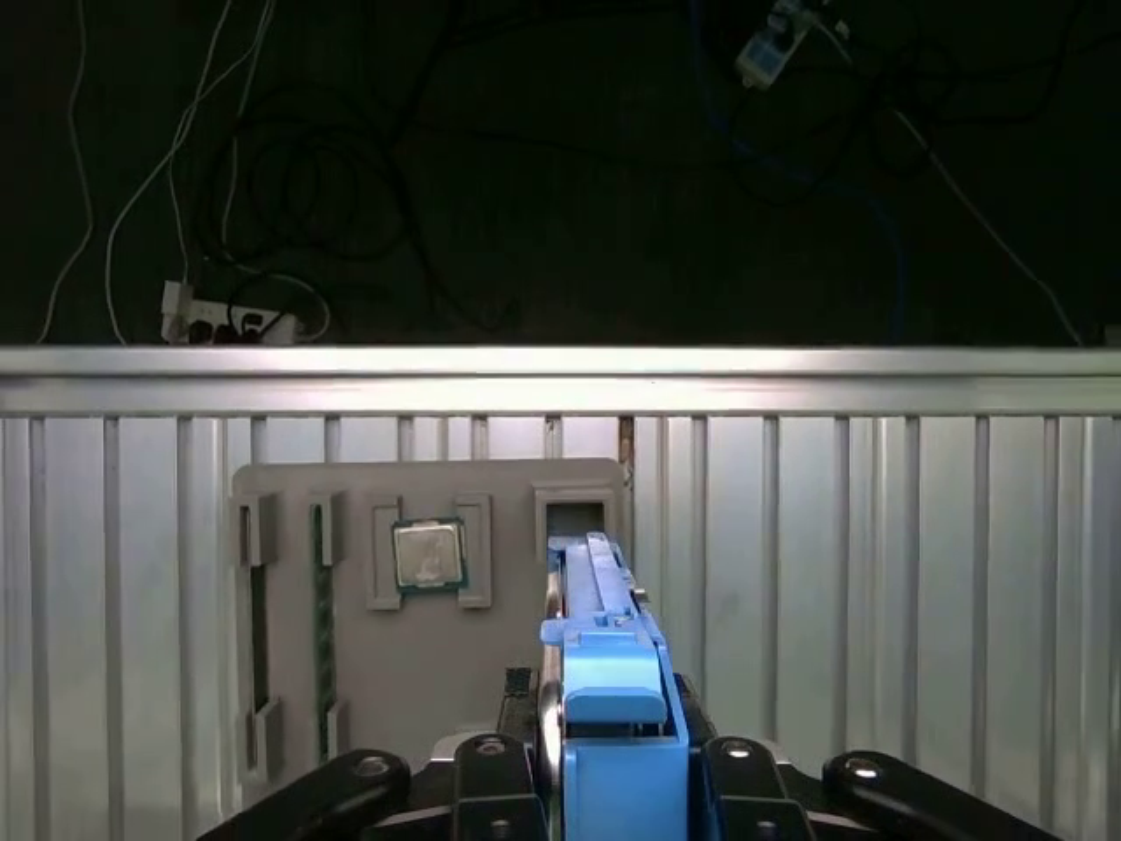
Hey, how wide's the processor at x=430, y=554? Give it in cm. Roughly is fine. 4 cm
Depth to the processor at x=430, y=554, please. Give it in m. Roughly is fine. Looks like 0.36 m.
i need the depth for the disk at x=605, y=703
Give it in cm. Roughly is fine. Roughly 12 cm.
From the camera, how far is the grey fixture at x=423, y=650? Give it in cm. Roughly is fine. Maybe 37 cm.
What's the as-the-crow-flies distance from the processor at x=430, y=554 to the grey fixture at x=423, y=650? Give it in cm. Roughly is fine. I'd say 6 cm.
